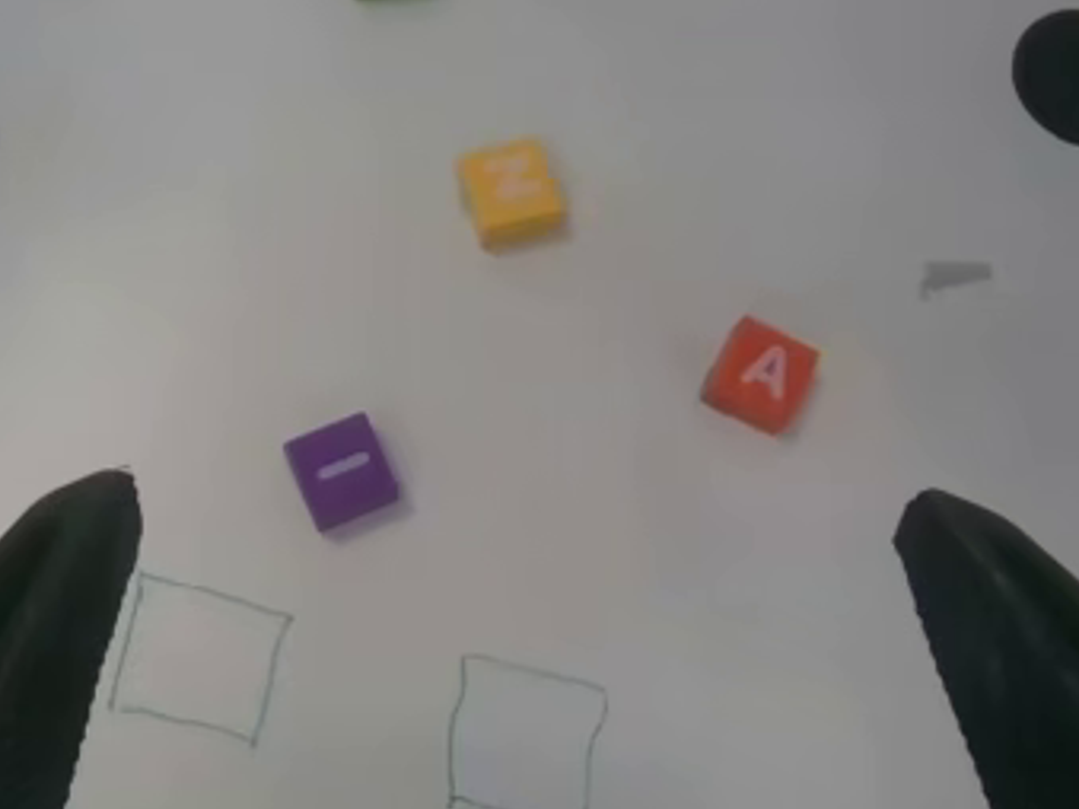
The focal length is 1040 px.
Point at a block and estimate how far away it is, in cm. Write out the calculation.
Location: (759, 377)
Edge pixels: (717, 355), (810, 397)
Size in the image = √((810 - 717)² + (397 - 355)²) = 102 px
Real size ≈ 3.5 cm
Distance = focal length · real size / size in the image = 1040 · 3.5 / 102 = 35.7 cm
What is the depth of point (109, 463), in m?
0.351
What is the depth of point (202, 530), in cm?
34.9
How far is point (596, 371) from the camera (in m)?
0.368
